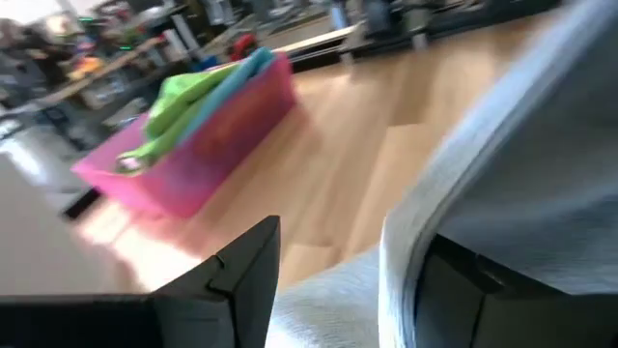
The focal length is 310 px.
Query: What's the camera depth reading for pixel (107, 84), in mm? Answer in JSON.
Result: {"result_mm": 3004}
Query: How far is pixel (438, 56) from me, looking through this camera, in mm? Answer in JSON.
Result: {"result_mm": 378}
Query: Is pixel (236, 35) located more distant from the camera compared to pixel (195, 200)? Answer in JSON.
Result: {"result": true}
Query: Between pixel (240, 317) and pixel (233, 159), what's closest to the camera? Answer in JSON.
Result: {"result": "pixel (240, 317)"}
Query: What's the depth to pixel (216, 89), in mm? Answer in JSON.
Result: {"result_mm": 346}
Query: Roughly how far is pixel (240, 317) from pixel (438, 56) in the actual scene, in mm? Answer in JSON.
Result: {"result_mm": 399}
Query: Could you tell me how far apart pixel (233, 159) and pixel (216, 89) really are, in mm? Answer in JSON.
Result: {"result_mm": 80}
